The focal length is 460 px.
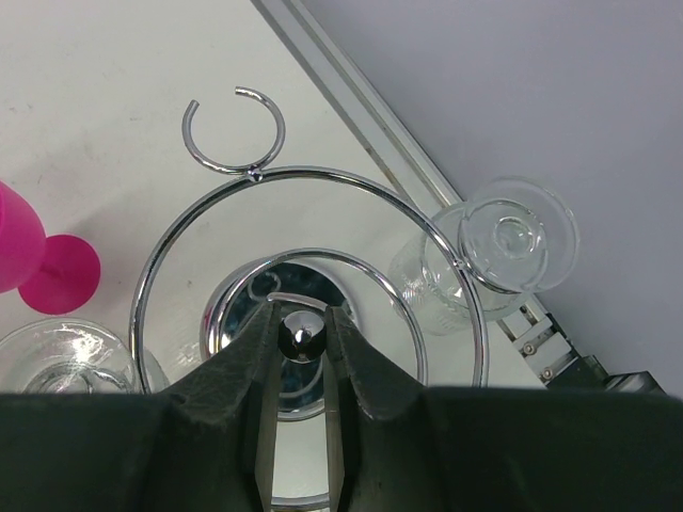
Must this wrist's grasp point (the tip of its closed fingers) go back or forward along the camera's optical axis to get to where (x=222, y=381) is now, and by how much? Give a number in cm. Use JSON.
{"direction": "back", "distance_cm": 6.6}

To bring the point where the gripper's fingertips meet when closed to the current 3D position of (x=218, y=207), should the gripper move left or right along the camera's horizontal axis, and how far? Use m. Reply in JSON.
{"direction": "left", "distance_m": 0.107}

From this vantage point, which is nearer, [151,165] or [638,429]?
[638,429]

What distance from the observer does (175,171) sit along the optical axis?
0.447 m

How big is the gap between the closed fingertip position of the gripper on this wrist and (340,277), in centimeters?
28.7

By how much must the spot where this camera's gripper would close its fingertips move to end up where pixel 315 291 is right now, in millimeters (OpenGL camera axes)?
(-11, -14, -272)

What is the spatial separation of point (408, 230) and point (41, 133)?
0.377 metres

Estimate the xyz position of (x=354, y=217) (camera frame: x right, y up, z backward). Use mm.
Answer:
(12, 39, -462)

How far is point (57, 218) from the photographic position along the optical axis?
419 mm

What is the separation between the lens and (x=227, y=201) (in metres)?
0.447

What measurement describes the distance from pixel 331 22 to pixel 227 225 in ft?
0.921

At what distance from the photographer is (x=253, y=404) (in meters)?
0.072

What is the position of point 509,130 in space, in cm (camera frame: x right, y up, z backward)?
(15.2, 11.4, -42.9)

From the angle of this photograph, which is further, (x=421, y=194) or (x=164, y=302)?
(x=421, y=194)

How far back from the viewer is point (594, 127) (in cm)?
36.2

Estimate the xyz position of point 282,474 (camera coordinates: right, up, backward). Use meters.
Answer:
(-0.051, -0.187, -0.394)

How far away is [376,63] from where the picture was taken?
1.715ft

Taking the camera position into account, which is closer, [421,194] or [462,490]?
[462,490]

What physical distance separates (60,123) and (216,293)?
0.779 ft

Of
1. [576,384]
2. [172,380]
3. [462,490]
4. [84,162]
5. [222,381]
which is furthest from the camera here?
[576,384]

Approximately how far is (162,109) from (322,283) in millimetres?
244

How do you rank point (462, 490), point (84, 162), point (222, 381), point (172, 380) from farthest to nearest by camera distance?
point (84, 162)
point (172, 380)
point (222, 381)
point (462, 490)

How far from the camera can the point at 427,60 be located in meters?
0.460

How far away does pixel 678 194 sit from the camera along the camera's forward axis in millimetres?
342

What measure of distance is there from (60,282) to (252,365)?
0.389 meters

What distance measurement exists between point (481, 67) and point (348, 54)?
0.191m

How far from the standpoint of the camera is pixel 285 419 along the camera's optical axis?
40.2 cm
